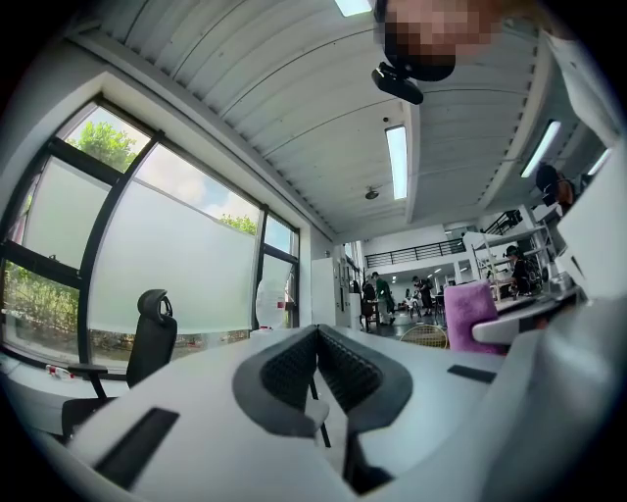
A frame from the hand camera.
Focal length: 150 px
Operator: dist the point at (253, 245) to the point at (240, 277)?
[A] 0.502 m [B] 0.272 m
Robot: A
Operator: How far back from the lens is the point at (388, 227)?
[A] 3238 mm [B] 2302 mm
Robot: A
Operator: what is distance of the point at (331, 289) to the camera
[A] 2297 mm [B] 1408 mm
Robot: A
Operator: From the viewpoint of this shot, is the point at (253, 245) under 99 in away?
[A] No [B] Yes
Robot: B
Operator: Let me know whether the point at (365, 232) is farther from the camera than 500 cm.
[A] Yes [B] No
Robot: B
